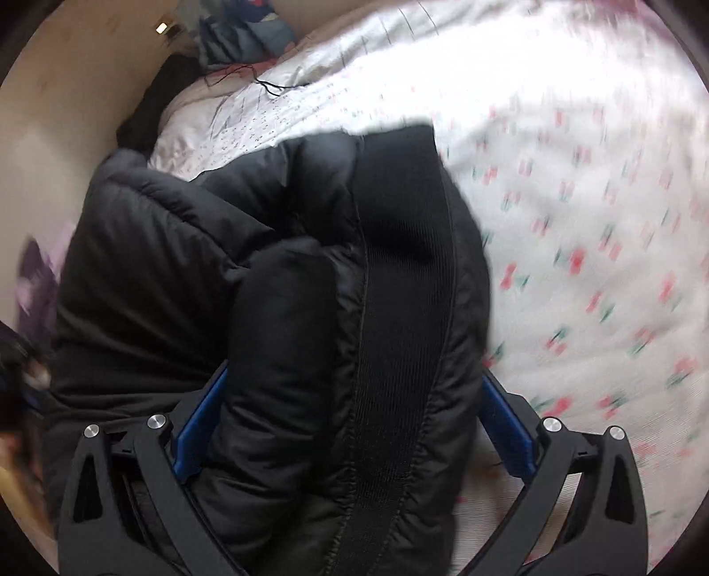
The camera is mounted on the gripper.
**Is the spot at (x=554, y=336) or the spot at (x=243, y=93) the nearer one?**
the spot at (x=554, y=336)

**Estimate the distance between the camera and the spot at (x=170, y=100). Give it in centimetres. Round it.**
61 centimeters

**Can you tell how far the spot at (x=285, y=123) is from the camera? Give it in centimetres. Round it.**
38 centimeters

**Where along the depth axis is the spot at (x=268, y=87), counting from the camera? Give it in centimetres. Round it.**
51 centimeters

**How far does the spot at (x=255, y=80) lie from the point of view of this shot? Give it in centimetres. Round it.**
55 centimeters

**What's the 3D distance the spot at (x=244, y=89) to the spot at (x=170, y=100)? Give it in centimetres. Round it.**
36 centimeters

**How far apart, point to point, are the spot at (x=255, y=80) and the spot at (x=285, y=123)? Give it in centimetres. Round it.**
37 centimeters

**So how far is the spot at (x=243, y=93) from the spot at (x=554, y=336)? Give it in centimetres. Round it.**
82 centimeters

